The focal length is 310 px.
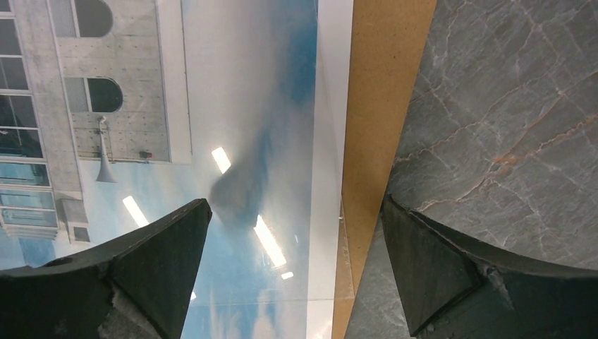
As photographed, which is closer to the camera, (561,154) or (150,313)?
(150,313)

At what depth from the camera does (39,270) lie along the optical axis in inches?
2.52

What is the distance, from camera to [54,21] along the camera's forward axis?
0.143 metres

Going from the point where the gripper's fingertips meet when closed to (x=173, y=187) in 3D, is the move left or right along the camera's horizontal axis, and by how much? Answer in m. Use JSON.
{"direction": "left", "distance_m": 0.064}

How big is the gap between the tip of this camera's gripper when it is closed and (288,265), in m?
0.038

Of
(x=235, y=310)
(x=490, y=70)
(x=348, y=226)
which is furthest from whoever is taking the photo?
(x=235, y=310)

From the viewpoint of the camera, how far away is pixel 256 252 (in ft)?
0.542

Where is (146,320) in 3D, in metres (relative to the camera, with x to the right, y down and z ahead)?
(-0.044, 0.043, 0.087)

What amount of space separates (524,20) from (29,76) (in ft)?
0.756

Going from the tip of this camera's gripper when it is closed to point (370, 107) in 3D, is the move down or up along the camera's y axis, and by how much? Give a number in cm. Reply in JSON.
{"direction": "up", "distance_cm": 4.5}

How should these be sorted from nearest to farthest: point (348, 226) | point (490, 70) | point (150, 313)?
point (150, 313) < point (490, 70) < point (348, 226)

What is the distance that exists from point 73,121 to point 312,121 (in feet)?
0.405

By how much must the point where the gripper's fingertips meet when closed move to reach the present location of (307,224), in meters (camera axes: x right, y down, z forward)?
(0.007, 0.011, 0.008)

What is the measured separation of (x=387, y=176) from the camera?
148mm

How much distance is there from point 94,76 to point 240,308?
14.5 cm

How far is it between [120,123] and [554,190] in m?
0.213

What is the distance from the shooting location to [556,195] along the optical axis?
14.1 cm

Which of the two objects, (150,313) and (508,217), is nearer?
(150,313)

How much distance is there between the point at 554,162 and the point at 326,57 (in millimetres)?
114

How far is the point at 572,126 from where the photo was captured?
13.2 cm

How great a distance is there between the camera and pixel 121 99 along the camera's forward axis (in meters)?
0.150

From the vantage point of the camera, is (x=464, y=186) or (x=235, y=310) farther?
(x=235, y=310)

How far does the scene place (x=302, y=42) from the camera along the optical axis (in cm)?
13.3

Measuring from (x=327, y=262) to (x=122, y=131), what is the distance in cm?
12.6

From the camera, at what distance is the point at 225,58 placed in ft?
0.455

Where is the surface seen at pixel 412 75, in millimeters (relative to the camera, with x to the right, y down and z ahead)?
(51, -42, 134)

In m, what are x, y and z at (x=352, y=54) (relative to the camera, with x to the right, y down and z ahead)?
(0.024, -0.051, 0.133)
